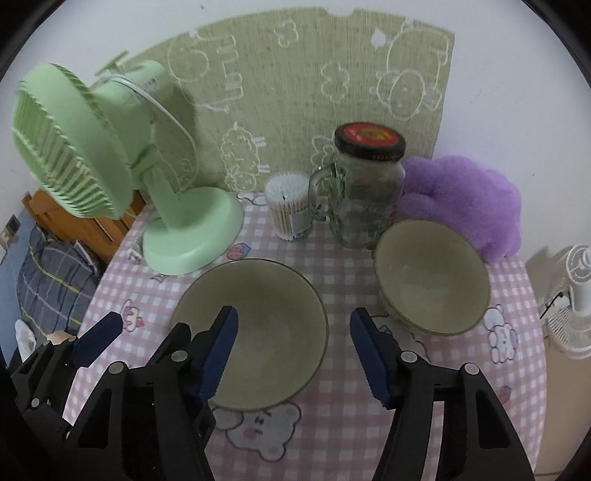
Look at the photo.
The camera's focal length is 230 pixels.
Tell me the distance between the camera and the counter at (332, 426). -> I'd estimate 6.5 inches.
distance camera the spot at pixel (193, 150) -> I'd say 12.6 inches.
Of the two, the mint-green plastic desk fan at (111, 167) and the black-and-red lid at (370, 141), which is closest to the camera? -> It's the mint-green plastic desk fan.
How much is the distance from the spot at pixel (292, 448) to the purple plush cushion at (465, 207)? -> Looks like 12.8 inches.
Distance of the purple plush cushion at (465, 207) from the lens? -> About 8.6 inches from the camera.
Please report the distance between the lens and the spot at pixel (355, 390). -> The camera is 7.2 inches from the spot at pixel (355, 390).
Check if the spot at pixel (481, 246) is closer to camera than the spot at pixel (292, 448). -> no
What depth would a depth sensor at the camera report for the spot at pixel (300, 204)? -> Depth: 10.0 inches.
